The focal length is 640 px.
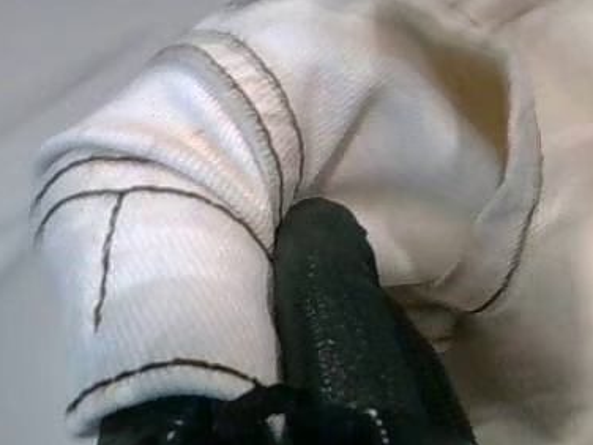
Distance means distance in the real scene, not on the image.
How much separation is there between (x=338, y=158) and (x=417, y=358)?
42 millimetres

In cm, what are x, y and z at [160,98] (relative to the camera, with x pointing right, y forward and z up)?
(-1.9, 8.9, 1.8)

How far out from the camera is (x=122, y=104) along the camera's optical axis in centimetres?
8.9

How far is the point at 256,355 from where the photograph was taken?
0.217 feet

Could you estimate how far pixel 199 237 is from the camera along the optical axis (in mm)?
73

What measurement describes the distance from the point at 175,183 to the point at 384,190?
0.039m

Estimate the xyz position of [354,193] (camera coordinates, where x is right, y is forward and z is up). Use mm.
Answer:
(9, 104, 5)

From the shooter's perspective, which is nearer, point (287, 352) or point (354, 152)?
point (287, 352)

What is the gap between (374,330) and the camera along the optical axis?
2.66 inches

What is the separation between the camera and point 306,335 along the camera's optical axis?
0.220 ft

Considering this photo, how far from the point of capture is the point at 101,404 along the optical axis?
0.060m

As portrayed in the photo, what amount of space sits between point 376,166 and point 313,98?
0.015 meters

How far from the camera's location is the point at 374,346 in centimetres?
6.6

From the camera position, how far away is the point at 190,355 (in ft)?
0.204

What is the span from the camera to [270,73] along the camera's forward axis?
96mm

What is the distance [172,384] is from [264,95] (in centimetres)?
4.7

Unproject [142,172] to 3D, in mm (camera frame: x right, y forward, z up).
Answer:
(-20, 80, 6)
